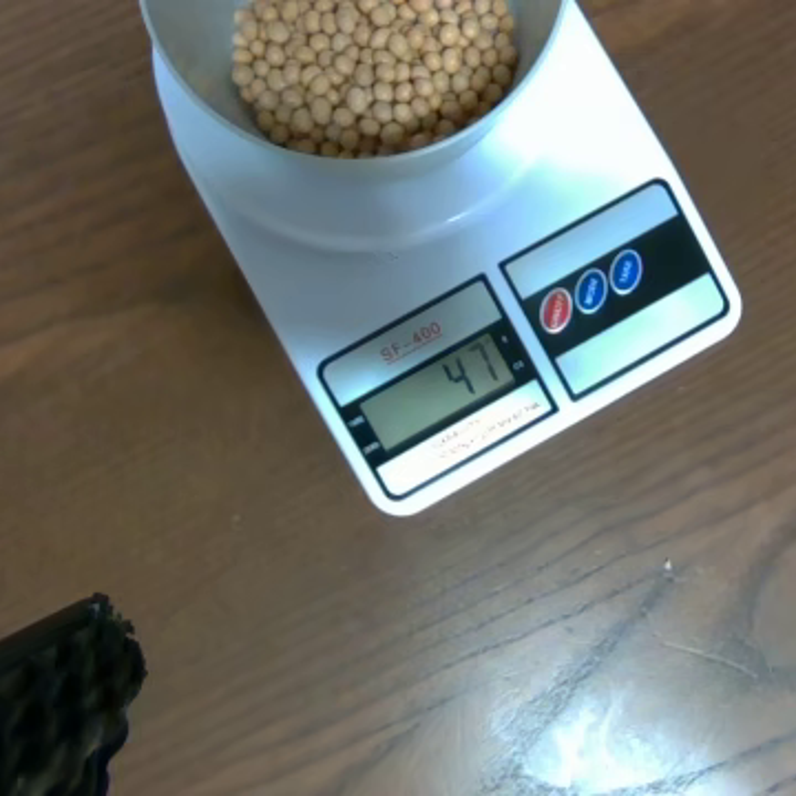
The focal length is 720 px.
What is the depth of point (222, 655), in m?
0.26
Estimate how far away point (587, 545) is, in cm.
26.5
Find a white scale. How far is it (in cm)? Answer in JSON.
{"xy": [629, 162], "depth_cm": 25.5}
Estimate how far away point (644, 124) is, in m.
0.26
